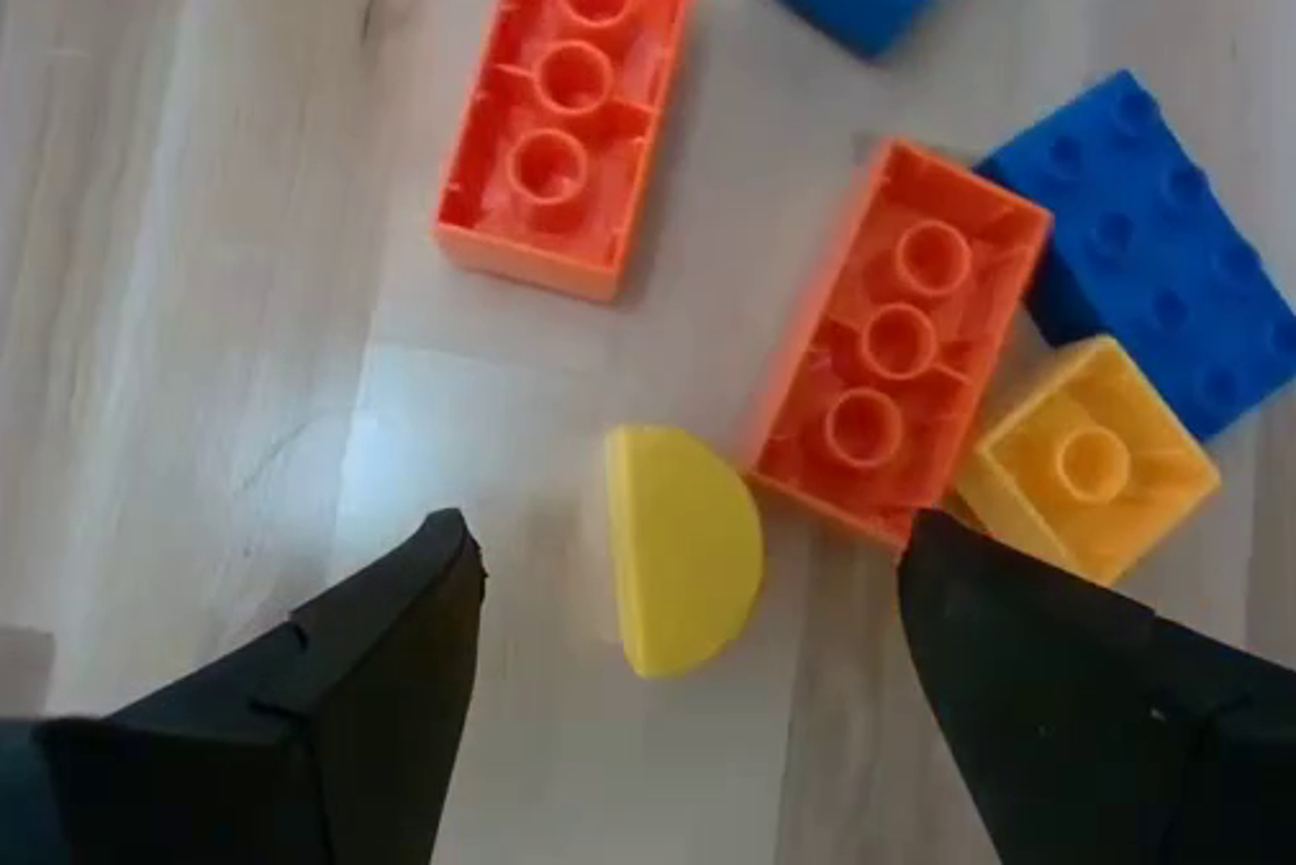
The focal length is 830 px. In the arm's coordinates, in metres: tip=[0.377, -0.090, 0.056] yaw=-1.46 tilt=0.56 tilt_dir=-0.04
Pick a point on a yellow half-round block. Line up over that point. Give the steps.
Yellow half-round block: at (678, 550)
Where the gripper would land: (669, 558)
Gap right in the image ≈ 0.001 m
Gap up in the image ≈ 0.002 m
Image right, in the arm's axes = (cos(yaw), sin(yaw)) = (cos(-1.46), sin(-1.46)) = (0.111, -0.994)
Image up, in the arm's axes = (-sin(yaw), cos(yaw)) = (0.994, 0.111)
Move = gap right × image right + gap up × image up = 0.001 × (0.111, -0.994) + 0.002 × (0.994, 0.111) = (0.002, -0.001) m
Target = tip + move = (0.377, -0.090) + (0.002, -0.001) = (0.379, -0.091) m
Distance to move = √(0.002² + (-0.001)²) = 0.002 m
Lined up before moving (within 0.02 m)? 0.002 < 0.02, so yes
